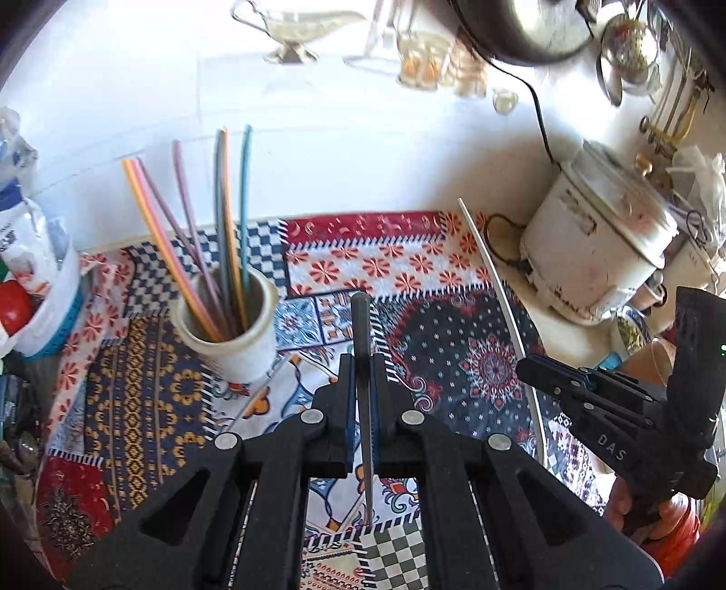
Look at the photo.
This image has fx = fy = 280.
### How far away does the point at (570, 161) sit from the point where this was shot (metres)? Leave out the unit.
0.338

### Need the closer of the point at (488, 210) and the point at (414, 189) to the camera.
point at (414, 189)

### camera to the point at (538, 268) distance pls
Answer in metres. Leave out the unit.
0.400

### I'm trying to tell which is farther from the camera, the point at (456, 290) or the point at (428, 103).
point at (456, 290)

### i need the depth for the point at (282, 477)
Answer in metres. Leave out the unit.
0.053

